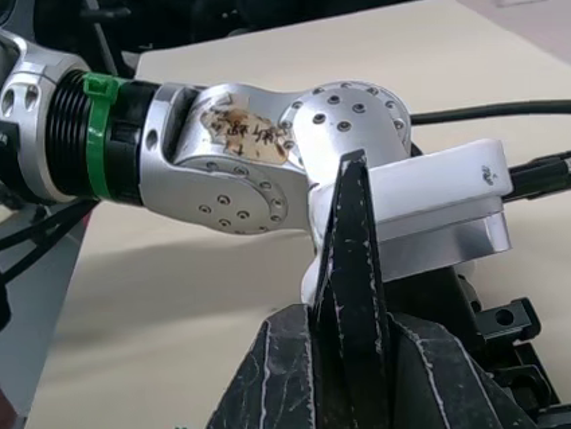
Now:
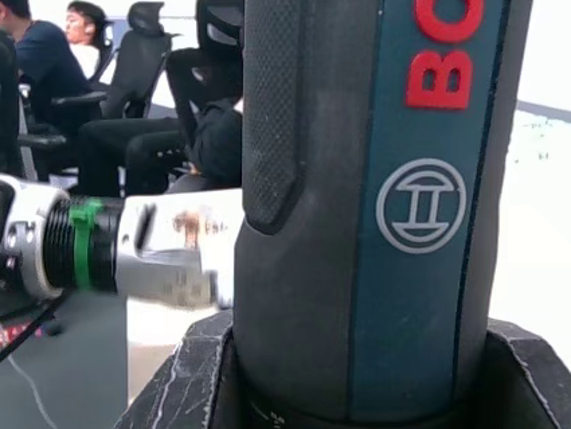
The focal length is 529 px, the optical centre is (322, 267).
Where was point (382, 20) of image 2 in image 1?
out of view
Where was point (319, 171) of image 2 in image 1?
moved
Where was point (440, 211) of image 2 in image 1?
moved
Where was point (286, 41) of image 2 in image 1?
moved
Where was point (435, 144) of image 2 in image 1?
moved
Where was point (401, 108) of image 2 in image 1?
moved
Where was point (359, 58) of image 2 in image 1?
out of view
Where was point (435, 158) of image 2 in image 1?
moved
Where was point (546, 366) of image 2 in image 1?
on the gripper
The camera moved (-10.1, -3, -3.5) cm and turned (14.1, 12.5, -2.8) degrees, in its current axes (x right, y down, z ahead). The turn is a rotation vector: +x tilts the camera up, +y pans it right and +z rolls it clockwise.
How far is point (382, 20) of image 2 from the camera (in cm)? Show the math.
Match in image 1: out of view, so can't triangulate
Estimated depth ≈ 5.7 cm
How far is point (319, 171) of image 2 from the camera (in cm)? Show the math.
Match in image 1: it moved, so can't triangulate
Estimated depth ≈ 6.1 cm
